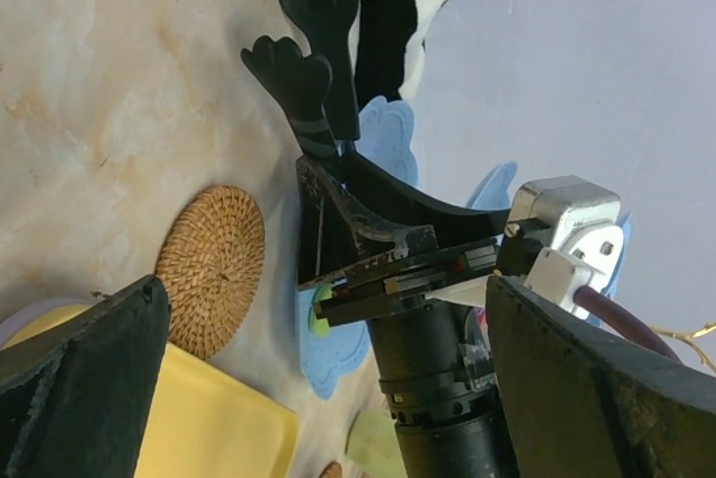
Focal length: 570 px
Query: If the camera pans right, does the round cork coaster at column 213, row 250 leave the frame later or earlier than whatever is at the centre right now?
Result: earlier
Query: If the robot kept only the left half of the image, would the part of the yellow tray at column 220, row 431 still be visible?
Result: yes
